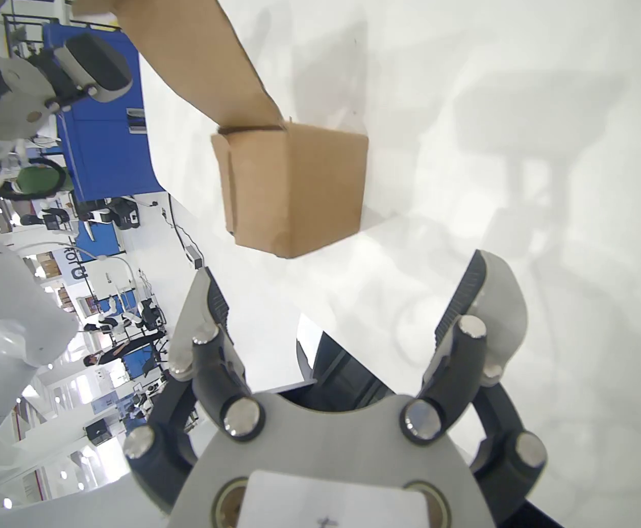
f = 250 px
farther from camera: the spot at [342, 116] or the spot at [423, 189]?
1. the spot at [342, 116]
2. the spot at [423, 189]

1

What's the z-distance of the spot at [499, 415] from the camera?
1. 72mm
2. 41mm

1

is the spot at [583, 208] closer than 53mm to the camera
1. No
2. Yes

1

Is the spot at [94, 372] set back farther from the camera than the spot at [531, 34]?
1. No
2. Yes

2

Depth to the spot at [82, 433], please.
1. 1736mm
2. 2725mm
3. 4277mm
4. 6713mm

3

